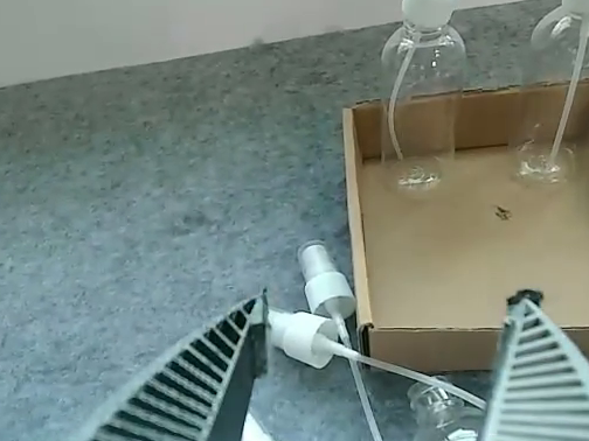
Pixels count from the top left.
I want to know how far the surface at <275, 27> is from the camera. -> 449 mm
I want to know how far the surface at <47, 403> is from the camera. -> 259 mm
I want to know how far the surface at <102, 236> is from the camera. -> 331 mm
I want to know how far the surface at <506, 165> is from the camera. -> 320 mm
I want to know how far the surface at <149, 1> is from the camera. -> 429 mm
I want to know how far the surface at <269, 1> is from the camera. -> 434 mm
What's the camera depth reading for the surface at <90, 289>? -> 303 mm
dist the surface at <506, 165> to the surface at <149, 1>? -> 304 mm
